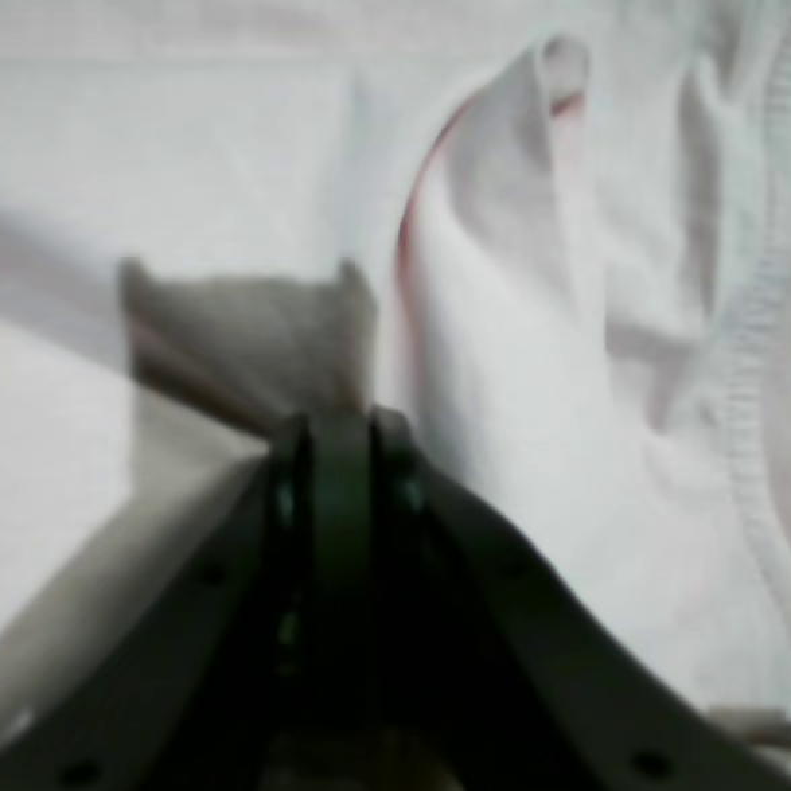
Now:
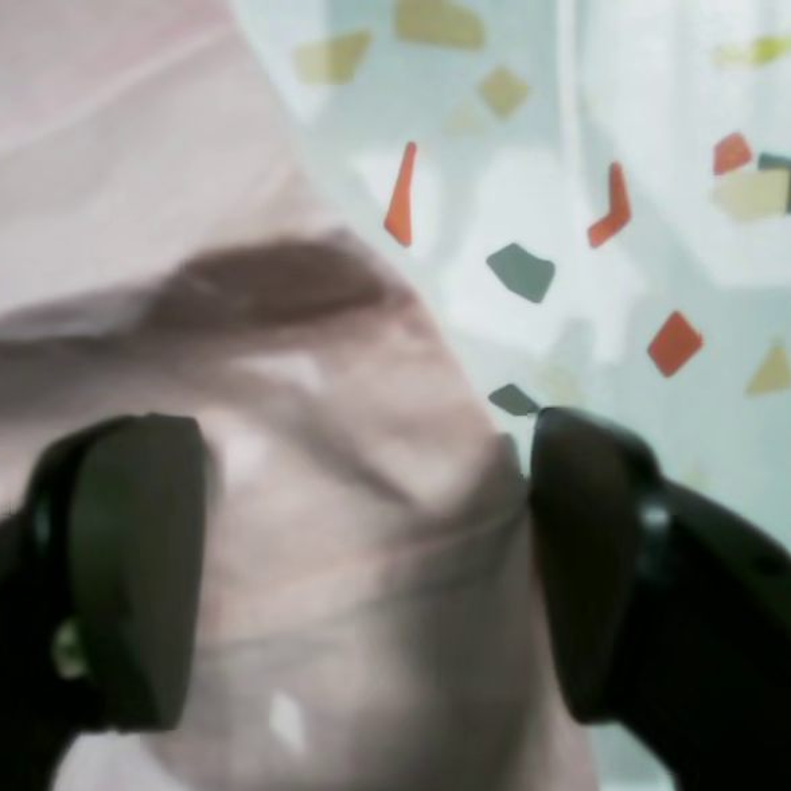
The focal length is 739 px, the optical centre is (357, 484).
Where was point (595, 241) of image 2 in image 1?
out of view
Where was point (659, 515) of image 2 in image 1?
on the gripper
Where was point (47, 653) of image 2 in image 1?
on the gripper
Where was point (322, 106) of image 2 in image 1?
out of view
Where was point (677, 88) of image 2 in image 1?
out of view
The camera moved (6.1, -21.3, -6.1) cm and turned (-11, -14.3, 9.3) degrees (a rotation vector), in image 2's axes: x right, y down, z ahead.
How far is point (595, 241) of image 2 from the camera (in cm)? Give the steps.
Same point in image 1: out of view, so can't triangulate
Depth ≈ 9.9 cm
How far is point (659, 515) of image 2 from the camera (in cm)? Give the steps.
Same point in image 1: it moves with the camera, so can't triangulate
Depth ≈ 7.8 cm
